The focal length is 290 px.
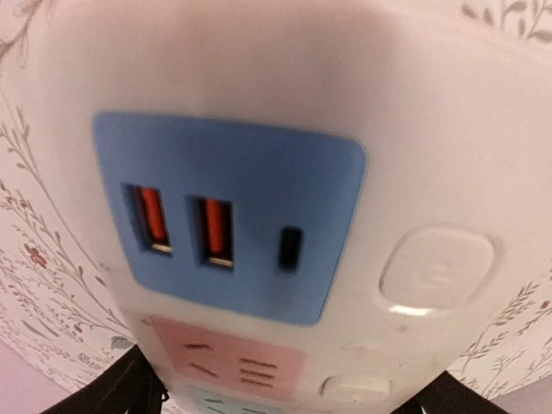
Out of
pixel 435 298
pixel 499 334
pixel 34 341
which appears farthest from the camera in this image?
pixel 34 341

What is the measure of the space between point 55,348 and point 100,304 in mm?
145

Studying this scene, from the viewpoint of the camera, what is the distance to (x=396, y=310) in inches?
1.82

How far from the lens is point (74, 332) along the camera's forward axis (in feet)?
0.48

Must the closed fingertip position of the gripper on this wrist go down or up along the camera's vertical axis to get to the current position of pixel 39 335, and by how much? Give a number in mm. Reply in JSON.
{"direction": "down", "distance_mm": 58}

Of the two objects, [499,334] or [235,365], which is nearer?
[235,365]

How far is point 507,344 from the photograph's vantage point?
107mm

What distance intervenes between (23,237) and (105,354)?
101 mm

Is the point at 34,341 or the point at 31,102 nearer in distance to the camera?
the point at 31,102

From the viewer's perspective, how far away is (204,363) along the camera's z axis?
64mm

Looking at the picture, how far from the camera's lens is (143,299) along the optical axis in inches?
2.18

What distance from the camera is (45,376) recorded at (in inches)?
11.23

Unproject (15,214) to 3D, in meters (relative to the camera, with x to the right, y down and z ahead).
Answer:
(-0.109, 0.005, 0.092)

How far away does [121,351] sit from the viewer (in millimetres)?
146

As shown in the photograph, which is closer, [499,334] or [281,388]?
[281,388]

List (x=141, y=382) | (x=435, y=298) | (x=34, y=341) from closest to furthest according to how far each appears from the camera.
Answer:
(x=435, y=298) < (x=141, y=382) < (x=34, y=341)

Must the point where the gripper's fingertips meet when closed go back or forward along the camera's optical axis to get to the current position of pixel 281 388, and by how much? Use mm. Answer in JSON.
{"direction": "back", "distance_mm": 29}

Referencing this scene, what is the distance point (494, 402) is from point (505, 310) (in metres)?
0.17

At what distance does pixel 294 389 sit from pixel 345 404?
0.054 feet

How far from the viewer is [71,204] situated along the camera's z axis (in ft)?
0.27

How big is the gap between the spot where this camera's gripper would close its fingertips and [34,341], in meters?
0.26

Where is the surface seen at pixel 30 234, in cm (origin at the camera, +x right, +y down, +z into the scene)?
(-10.5, 1.4, 9.7)

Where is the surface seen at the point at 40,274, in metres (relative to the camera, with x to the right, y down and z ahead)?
(-0.118, 0.037, 0.114)

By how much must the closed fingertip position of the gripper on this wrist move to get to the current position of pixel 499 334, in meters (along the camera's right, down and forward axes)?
(0.107, 0.010, 0.008)

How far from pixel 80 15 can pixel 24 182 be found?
0.07 m

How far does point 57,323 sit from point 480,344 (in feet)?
0.81

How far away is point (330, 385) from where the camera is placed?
6.0 centimetres
